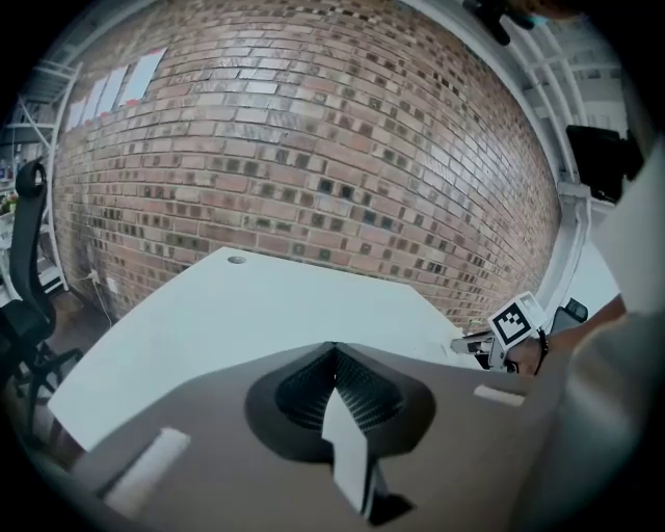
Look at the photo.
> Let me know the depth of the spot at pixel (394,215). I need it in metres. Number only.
0.573
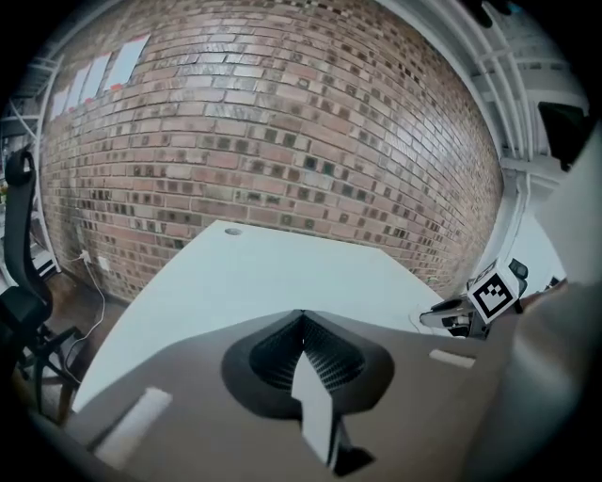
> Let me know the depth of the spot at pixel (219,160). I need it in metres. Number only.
0.435
